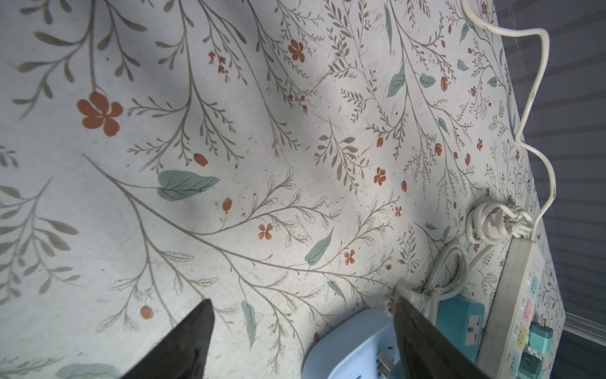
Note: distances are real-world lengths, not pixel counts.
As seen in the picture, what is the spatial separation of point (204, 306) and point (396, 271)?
0.20m

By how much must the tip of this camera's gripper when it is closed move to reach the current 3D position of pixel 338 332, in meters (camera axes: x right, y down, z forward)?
(0.031, 0.064, 0.089)

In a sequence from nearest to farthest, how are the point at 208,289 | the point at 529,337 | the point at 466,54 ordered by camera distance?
the point at 208,289 < the point at 466,54 < the point at 529,337

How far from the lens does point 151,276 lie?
0.12 metres

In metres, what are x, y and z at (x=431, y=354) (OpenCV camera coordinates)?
(0.041, 0.049, 0.068)

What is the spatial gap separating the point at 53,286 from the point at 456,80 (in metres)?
0.40

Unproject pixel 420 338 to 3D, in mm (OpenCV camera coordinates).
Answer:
(41, 48, 74)

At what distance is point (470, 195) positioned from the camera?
12.01 inches

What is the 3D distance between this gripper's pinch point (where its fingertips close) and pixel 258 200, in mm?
79

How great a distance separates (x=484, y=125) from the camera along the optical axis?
1.033ft

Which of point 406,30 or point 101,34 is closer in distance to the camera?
point 101,34

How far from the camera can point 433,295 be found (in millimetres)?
262

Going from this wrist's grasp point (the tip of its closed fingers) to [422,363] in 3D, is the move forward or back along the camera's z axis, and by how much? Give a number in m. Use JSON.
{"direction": "back", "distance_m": 0.020}

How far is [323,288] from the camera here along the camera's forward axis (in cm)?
18.4

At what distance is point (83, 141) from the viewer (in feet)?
0.35

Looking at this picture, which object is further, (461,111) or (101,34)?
(461,111)

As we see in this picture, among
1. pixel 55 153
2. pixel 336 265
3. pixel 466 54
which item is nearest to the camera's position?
pixel 55 153

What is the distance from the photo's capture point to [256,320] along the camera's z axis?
0.16 metres

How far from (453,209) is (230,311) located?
290 millimetres

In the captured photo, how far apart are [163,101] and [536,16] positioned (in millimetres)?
522

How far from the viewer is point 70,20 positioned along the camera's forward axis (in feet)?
0.33

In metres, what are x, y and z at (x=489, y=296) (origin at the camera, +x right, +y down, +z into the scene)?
(0.314, 0.169, 0.358)

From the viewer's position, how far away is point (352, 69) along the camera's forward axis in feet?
0.62

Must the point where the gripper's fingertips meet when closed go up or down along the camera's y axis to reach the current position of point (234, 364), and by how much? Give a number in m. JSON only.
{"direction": "down", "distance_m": 0.065}

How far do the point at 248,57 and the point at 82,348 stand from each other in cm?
18.0

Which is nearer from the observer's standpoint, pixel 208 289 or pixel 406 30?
pixel 208 289

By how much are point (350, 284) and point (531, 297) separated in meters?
0.40
